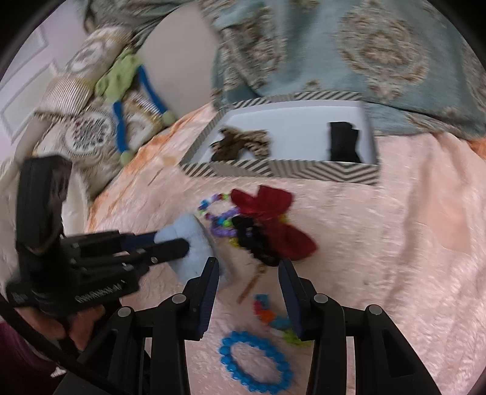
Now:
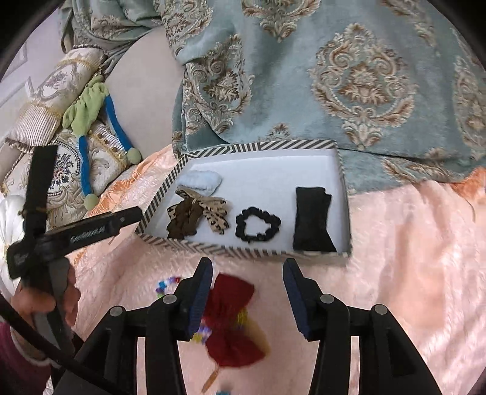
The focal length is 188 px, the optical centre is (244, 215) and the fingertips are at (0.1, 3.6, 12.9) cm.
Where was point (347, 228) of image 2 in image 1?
[374, 150]
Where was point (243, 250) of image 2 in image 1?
[286, 162]
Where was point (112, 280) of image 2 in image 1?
[152, 209]
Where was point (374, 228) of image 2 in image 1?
[399, 160]
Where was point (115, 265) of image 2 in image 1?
[156, 194]
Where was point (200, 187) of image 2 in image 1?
[241, 127]
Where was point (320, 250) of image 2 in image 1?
[353, 162]
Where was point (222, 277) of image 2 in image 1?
[263, 188]
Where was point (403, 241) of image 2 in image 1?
[425, 172]
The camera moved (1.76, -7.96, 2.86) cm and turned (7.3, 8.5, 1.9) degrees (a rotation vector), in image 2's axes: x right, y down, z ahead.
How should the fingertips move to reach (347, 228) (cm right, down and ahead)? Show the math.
In image 1: (374, 150)
Lens distortion: too large to triangulate
Estimated depth ≈ 20.2 cm
Right of the camera ≈ 12.3 cm
Down from the camera ≈ 1.5 cm
Offset = (right, down, depth) − fingertips = (12.3, 1.5, 20.2) − (0.1, 3.6, 12.9) = (12.2, -2.1, 7.3) cm
Between the fingers? no
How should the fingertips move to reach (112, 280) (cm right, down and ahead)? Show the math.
In image 1: (152, 209)
Lens distortion: too large to triangulate
Estimated depth ≈ 25.0 cm
Right of the camera ≈ -22.7 cm
Down from the camera ≈ 11.2 cm
Offset = (right, down, depth) − fingertips = (-22.7, 11.2, 25.0) − (0.1, 3.6, 12.9) = (-22.8, 7.6, 12.1) cm
Between the fingers? no
